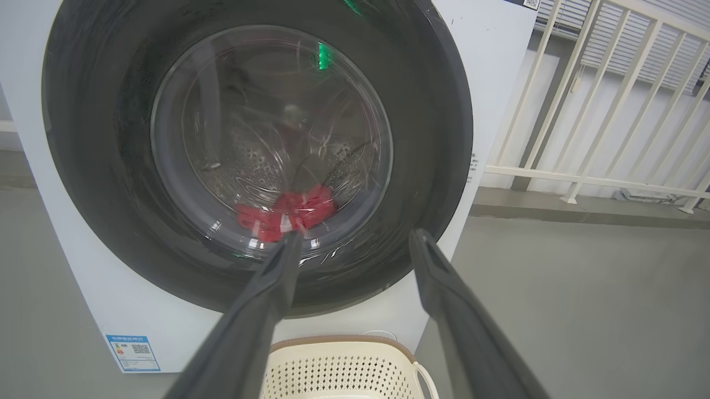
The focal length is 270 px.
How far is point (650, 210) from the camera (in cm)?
154.3
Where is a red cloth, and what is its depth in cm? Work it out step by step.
Pixel: (302, 209)
Edge pixels: (243, 226), (334, 203)
Apparent span = √((334 − 243)² + (226 − 203)²) = 94 px
Physical span ≈ 15.4 cm
Distance = focal length × physical span ÷ apparent span = 270 × 15.4 ÷ 94 = 44.2 cm
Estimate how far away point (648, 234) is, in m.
1.470
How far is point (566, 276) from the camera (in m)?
1.038
